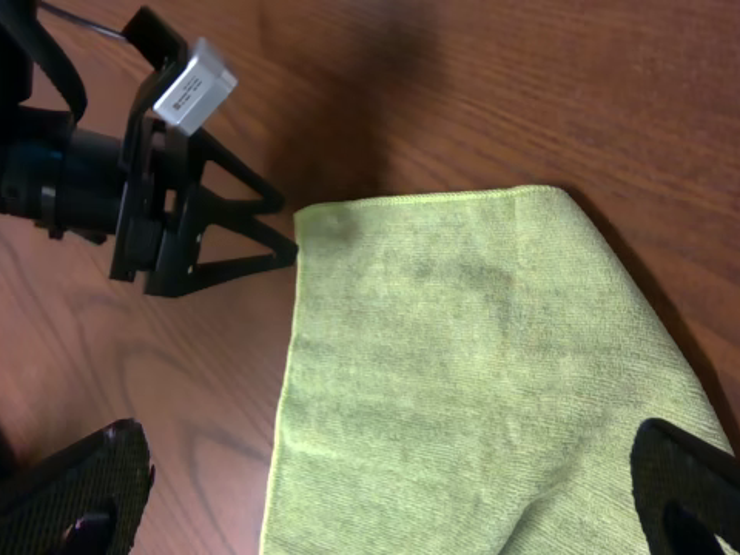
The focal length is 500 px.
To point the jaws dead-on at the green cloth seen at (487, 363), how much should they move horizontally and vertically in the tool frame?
right 5.9 cm, then down 9.3 cm
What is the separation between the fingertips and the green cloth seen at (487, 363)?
20.0 cm
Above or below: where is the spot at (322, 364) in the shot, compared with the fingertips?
above
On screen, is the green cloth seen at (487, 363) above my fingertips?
yes
